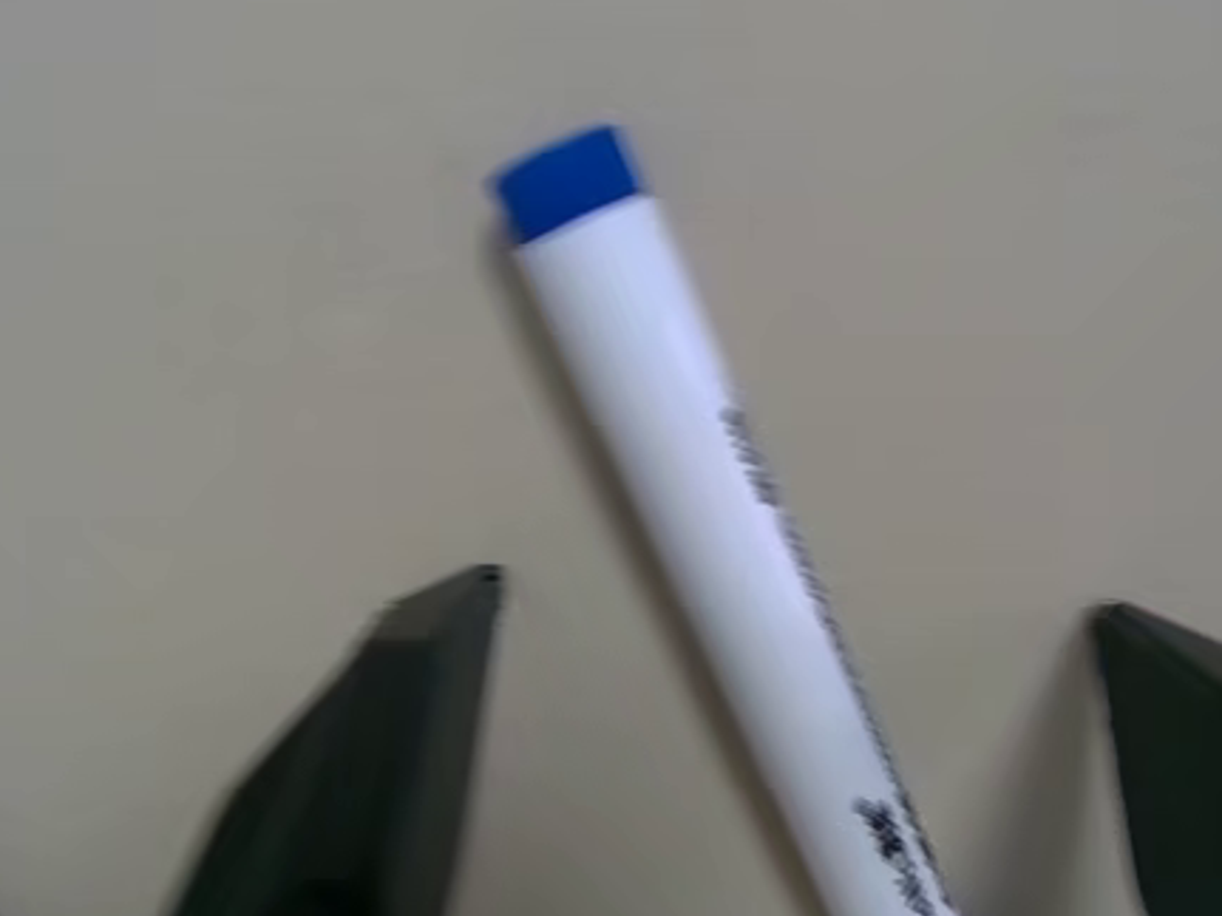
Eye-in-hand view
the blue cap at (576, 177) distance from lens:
4.5in
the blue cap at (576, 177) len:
0.5in
